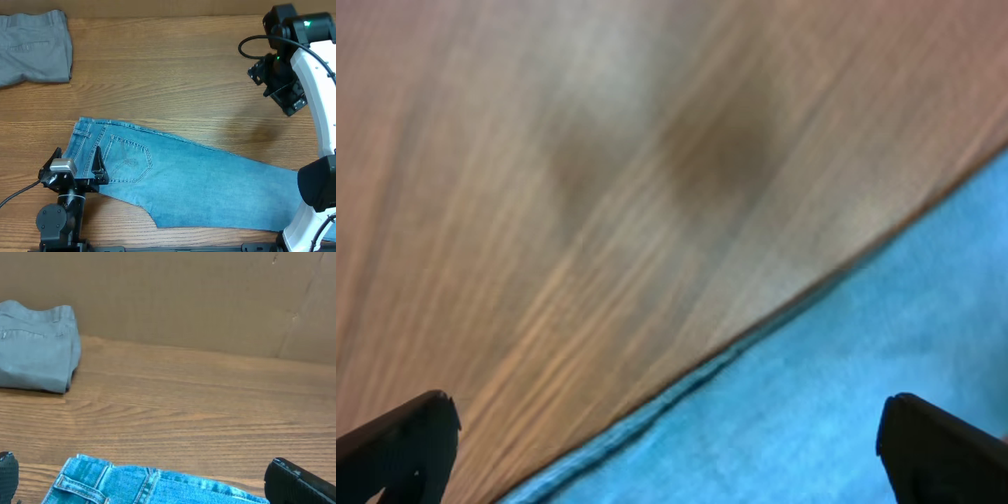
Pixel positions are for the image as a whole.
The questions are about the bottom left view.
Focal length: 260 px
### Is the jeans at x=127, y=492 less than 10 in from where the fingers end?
yes

